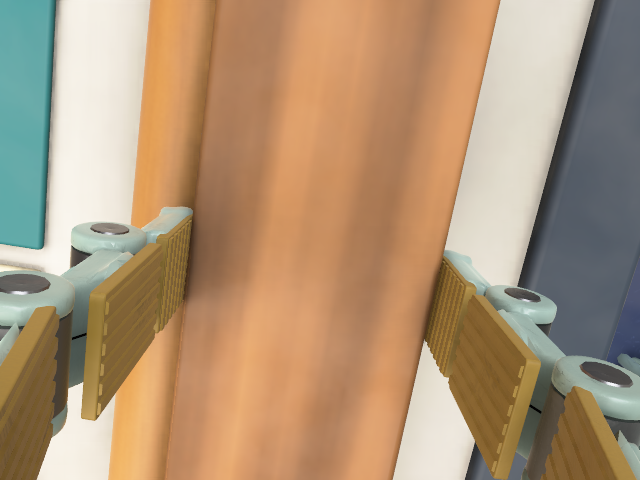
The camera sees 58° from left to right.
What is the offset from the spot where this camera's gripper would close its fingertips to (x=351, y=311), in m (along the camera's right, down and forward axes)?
(0.014, 0.009, 0.008)

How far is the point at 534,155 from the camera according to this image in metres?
0.262

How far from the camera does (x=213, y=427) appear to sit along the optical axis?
0.221 m

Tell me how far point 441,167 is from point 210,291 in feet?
0.302

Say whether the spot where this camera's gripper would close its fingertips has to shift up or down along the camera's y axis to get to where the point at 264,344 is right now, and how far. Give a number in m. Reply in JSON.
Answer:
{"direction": "down", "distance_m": 0.021}

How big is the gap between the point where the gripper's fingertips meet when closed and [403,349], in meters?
0.042

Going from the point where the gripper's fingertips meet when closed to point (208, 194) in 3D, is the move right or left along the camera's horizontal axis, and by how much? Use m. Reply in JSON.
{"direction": "left", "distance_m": 0.035}

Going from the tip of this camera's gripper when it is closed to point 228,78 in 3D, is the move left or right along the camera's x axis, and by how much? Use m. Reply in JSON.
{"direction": "left", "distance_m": 0.027}

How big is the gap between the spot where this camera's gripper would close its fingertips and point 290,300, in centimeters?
1.2

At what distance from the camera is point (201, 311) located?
0.209 metres

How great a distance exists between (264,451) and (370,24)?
0.526ft

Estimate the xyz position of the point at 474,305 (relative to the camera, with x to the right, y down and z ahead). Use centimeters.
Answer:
(4.5, 1.9, 16.8)

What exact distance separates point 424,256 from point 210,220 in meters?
0.076

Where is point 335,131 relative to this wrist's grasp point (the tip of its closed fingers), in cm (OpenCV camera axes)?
(0.8, -5.3, -0.8)

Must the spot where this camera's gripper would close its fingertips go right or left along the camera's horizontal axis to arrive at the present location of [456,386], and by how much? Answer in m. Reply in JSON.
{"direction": "right", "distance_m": 0.044}

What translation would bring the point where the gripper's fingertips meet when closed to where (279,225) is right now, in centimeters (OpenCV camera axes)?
(-1.1, -2.2, 0.1)

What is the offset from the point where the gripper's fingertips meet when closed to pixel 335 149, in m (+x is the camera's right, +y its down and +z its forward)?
(0.008, -0.048, -0.006)

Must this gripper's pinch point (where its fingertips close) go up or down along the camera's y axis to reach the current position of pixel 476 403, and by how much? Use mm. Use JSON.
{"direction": "down", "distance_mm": 27}

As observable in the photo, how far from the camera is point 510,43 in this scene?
0.818 ft

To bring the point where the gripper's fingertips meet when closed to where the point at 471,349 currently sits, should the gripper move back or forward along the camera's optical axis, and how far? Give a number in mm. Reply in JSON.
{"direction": "back", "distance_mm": 35}
